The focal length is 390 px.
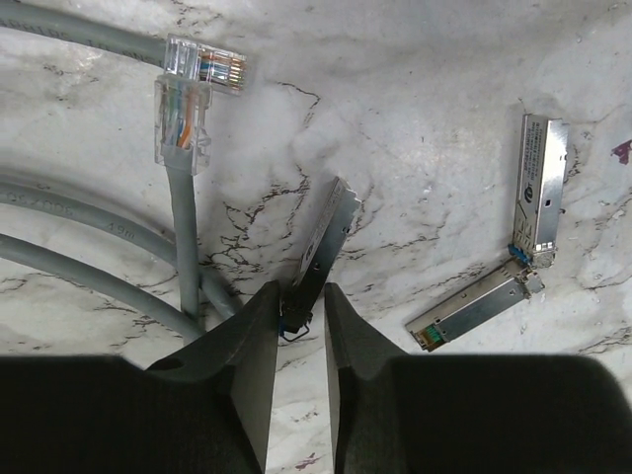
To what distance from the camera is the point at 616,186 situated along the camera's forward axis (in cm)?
15.1

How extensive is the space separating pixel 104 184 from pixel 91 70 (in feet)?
0.113

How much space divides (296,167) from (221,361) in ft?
0.249

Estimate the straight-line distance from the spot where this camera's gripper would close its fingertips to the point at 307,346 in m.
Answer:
0.031

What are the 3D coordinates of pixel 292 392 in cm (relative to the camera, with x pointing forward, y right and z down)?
(17.7, -1.2, 6.9)

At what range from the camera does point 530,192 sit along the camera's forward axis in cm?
13.9

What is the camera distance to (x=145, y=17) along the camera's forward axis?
10.8cm

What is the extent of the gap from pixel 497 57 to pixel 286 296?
0.360 feet

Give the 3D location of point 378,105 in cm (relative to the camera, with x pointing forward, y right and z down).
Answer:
(12.7, 1.9, -4.5)

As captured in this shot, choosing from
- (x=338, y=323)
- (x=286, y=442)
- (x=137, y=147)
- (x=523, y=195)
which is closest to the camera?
(x=338, y=323)

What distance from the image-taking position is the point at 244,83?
11.9cm

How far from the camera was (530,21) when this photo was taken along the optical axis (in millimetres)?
121

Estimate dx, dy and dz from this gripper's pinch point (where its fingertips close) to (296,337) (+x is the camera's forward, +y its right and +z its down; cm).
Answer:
(1.4, -0.3, 2.1)

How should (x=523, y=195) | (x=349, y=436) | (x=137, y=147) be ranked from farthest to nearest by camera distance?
(x=523, y=195), (x=137, y=147), (x=349, y=436)

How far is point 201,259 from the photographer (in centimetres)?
14.3

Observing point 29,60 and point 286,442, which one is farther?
point 286,442

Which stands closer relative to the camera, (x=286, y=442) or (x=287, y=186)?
(x=287, y=186)

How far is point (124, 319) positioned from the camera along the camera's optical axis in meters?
0.149

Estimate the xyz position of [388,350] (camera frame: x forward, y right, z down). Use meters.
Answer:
(0.084, 0.015, 0.023)

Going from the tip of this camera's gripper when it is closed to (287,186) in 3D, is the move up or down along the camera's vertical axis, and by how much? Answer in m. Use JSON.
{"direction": "up", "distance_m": 0.038}

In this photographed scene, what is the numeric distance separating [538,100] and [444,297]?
8.2 cm

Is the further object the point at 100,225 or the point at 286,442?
the point at 286,442

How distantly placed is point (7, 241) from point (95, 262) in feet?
0.101

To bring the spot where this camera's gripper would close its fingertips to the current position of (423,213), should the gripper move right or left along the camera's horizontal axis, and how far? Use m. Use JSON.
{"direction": "right", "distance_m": 0.046}

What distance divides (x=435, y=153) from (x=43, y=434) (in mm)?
132

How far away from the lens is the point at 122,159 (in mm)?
124

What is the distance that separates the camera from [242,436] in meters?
0.078
